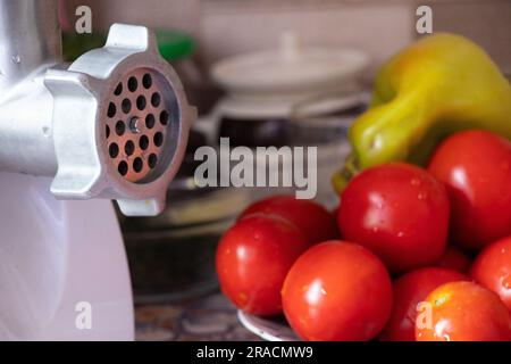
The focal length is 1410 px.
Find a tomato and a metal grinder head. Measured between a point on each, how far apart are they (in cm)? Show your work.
Tomato: at (337, 294), depth ≈ 70.0 cm
Metal grinder head: at (119, 122), depth ≈ 62.7 cm
Difference across the image ≈ 13.0 cm
Depth difference = 70.0 − 62.7 = 7.3 cm
Distance = √(difference across the image² + depth difference²) = √(13.0² + 7.3²) = 14.9 cm
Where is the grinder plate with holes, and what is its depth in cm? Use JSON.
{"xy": [137, 124], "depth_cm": 63.5}
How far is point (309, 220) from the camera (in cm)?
79.3
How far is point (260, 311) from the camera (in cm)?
76.0
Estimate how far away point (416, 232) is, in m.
0.742
